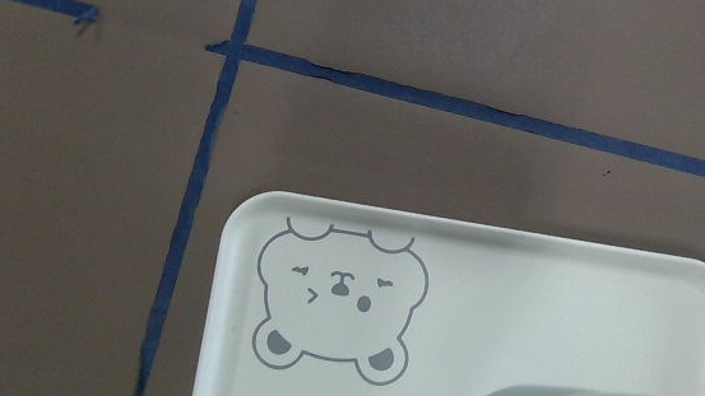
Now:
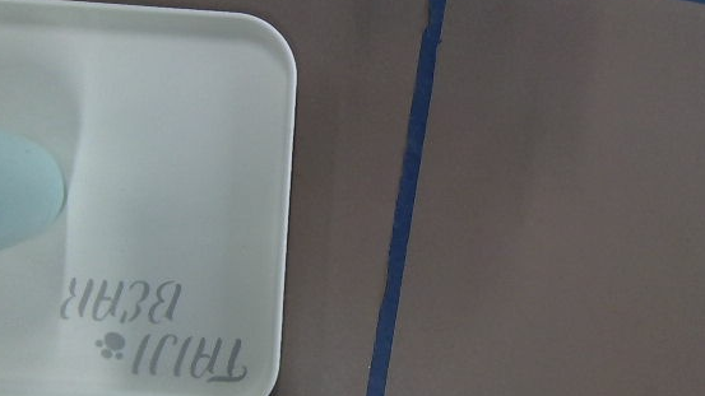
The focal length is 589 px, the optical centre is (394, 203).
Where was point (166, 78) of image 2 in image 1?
[608, 304]
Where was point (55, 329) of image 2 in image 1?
out of view
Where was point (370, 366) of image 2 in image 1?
out of view
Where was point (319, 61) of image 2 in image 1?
out of view
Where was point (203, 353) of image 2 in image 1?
out of view
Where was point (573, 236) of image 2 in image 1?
out of view
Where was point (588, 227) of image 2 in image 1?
out of view
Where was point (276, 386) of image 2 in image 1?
out of view
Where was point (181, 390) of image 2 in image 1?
out of view
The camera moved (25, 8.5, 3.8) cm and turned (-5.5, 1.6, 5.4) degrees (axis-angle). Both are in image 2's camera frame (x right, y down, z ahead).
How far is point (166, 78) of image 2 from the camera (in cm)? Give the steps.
Same point in image 1: (608, 304)
Lens distortion: small
With the camera's turn undone = (608, 304) rotated by (5.5, -1.6, -5.4) degrees = (593, 227)
Shift in x = 593 - 166 = 427 px
Pixels from centre = 593 - 394 = 199 px
Depth = (focal length * move right - pixels from centre * move ahead) / shift = (589 * 25 - 199 * 3.8) / 427 = (14725 - 756.2) / 427 = 13968.8 / 427 = 32.7 cm
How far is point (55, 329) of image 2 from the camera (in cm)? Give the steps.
Same point in image 1: out of view, so can't triangulate
Depth ≈ 33.0 cm
